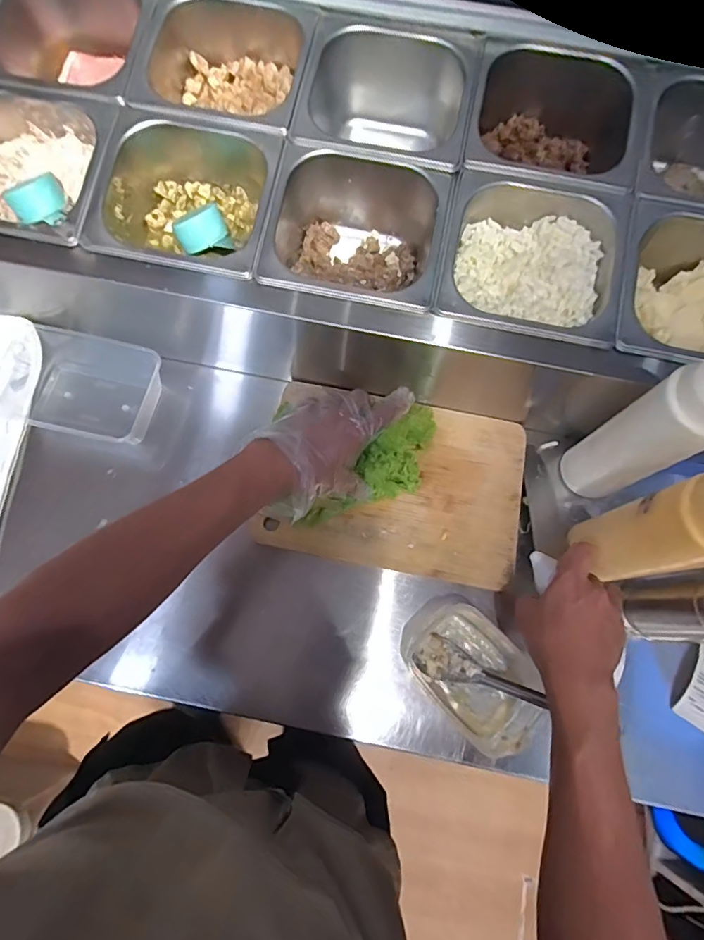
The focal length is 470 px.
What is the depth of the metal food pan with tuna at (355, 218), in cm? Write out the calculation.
Opposite edges: (268, 214), (441, 248)
Actual size ≈ 18.9 cm
Size in pixels = √((441 − 268)² + (248 − 214)²) = 176 px
Distance = focal length × actual size / size in pixels = 470 × 18.9 / 176 = 50.5 cm
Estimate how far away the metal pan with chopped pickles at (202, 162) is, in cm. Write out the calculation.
Opposite edges: (98, 177), (267, 209)
Actual size ≈ 18.3 cm
Size in pixels = √((267 − 98)² + (209 − 177)²) = 172 px
Distance = focal length × actual size / size in pixels = 470 × 18.3 / 172 = 50.0 cm
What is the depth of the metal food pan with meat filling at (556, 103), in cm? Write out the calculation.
Opposite edges: (471, 118), (634, 118)
Actual size ≈ 17.9 cm
Size in pixels = 634 − 471 = 163 px
Distance = focal length × actual size / size in pixels = 470 × 17.9 / 163 = 51.6 cm
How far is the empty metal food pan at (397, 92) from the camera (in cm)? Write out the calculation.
Opposite edges: (304, 74), (470, 107)
Actual size ≈ 19.0 cm
Size in pixels = √((470 − 304)² + (107 − 74)²) = 169 px
Distance = focal length × actual size / size in pixels = 470 × 19.0 / 169 = 52.8 cm
